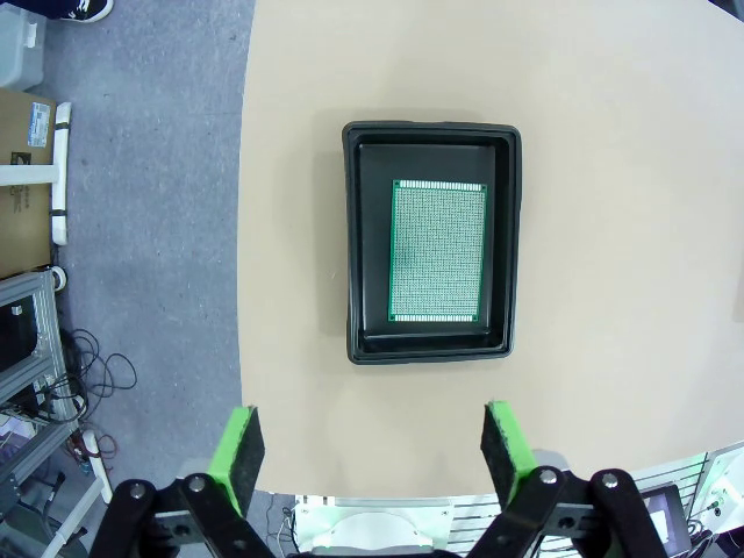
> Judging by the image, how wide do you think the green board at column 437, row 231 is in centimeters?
8.0 centimeters
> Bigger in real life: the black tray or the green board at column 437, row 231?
the black tray
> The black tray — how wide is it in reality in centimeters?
13.2 centimeters
